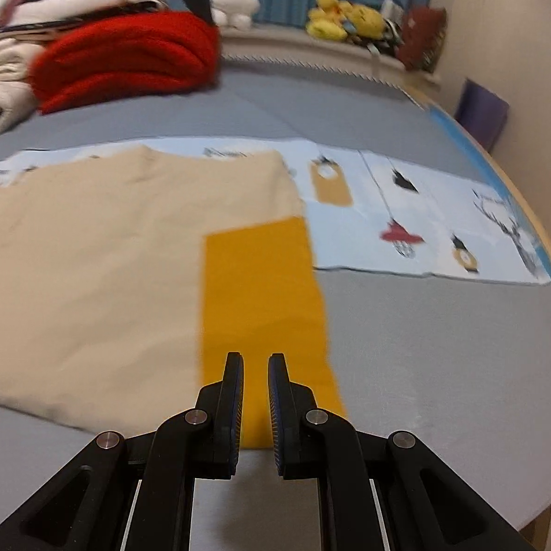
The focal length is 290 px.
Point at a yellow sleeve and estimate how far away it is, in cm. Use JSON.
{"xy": [261, 295], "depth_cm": 28.6}
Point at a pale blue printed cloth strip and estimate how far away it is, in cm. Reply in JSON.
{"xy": [429, 211], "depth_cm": 45.1}
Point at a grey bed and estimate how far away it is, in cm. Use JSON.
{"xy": [461, 342], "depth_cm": 30.9}
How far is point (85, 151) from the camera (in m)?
0.488
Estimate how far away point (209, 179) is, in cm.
37.6
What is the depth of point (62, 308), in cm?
25.2
